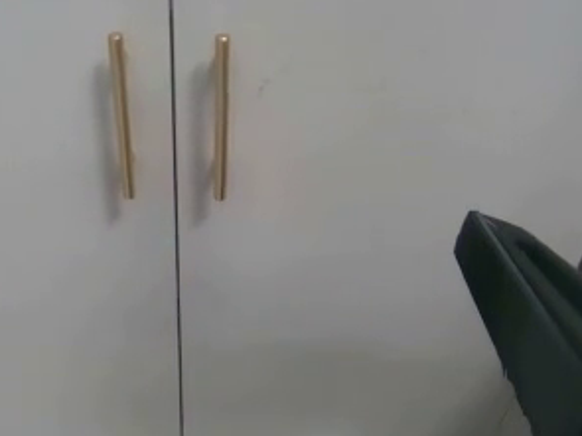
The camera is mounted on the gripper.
The depth at point (x=304, y=125) is 561 millimeters.
The depth at point (x=166, y=97) is 530 millimeters.
The depth at point (x=553, y=133) is 596 millimeters.
The depth at point (x=391, y=247) is 653 millimeters.
